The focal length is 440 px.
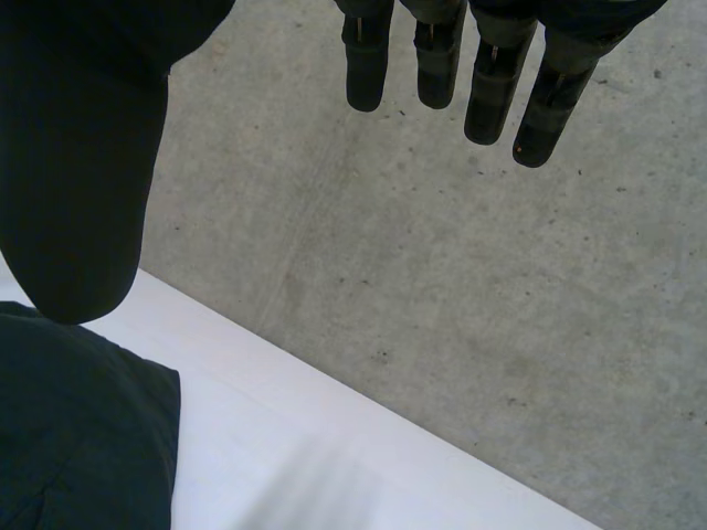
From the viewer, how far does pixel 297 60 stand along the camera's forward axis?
2.236 feet

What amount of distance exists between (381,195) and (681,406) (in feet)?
1.664

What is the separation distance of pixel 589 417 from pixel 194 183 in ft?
2.361

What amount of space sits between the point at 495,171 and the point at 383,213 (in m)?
0.172

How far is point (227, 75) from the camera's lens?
71.4 centimetres

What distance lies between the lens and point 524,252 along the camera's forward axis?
622 mm

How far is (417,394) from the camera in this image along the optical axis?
2.240ft

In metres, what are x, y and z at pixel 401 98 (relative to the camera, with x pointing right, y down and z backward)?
(0.077, -0.242, -0.647)

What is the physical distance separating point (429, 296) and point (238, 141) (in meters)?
0.400

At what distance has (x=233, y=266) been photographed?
2.438ft

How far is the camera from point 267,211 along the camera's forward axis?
718mm

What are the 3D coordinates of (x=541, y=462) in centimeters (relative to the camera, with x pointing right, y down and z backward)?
(28.6, 29.9, -64.4)

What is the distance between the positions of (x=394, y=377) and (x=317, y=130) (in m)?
0.407

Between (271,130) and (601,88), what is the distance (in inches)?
18.91

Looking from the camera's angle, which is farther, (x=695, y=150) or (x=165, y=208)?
(x=165, y=208)

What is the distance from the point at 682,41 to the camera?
0.551 m

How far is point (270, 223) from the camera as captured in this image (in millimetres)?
719

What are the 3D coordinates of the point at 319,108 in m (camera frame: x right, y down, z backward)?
(-0.047, -0.239, -0.680)

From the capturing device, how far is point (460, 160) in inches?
24.95
